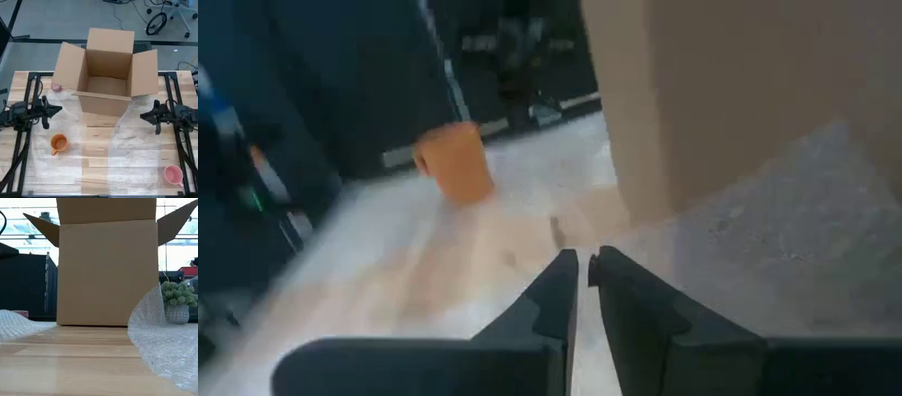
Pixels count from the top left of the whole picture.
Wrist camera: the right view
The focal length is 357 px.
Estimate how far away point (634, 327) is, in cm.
7.1
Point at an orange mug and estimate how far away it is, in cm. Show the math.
Location: (453, 162)
Edge pixels: (441, 127), (463, 205)
Size in pixels = √((463 − 441)² + (205 − 127)²) = 81 px
Physical size ≈ 12.3 cm
Distance from the camera = focal length × physical size / size in pixels = 357 × 12.3 / 81 = 54.2 cm
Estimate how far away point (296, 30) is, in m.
0.64
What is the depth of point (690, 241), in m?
0.18
